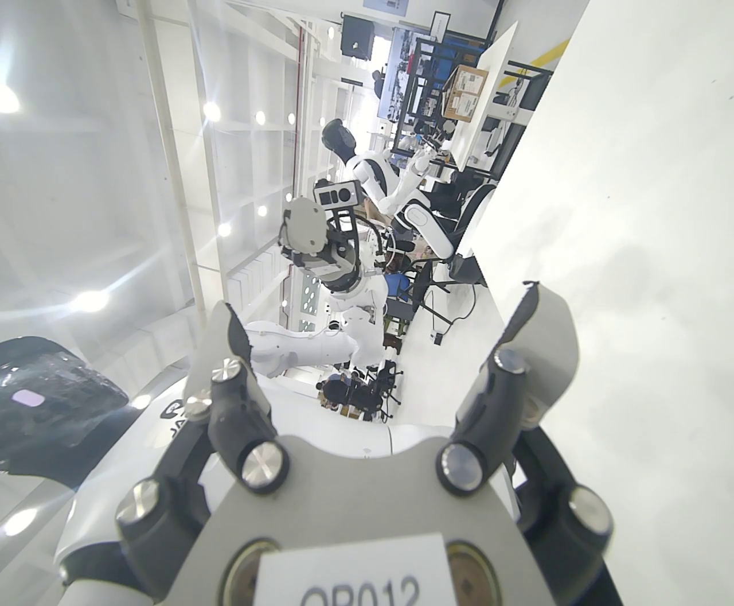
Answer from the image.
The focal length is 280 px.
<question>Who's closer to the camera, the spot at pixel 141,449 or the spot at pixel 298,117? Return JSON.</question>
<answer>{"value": "spot at pixel 141,449"}</answer>
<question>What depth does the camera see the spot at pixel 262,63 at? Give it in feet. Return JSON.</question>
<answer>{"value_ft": 12.6}</answer>
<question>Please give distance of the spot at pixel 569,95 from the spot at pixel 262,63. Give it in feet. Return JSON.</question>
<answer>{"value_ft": 16.5}</answer>
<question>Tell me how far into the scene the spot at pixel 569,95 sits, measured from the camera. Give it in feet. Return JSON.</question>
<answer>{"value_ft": 1.3}</answer>
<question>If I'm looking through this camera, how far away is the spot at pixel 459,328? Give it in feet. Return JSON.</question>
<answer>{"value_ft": 8.4}</answer>
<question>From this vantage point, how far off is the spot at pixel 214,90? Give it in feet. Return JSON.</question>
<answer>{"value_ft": 10.7}</answer>
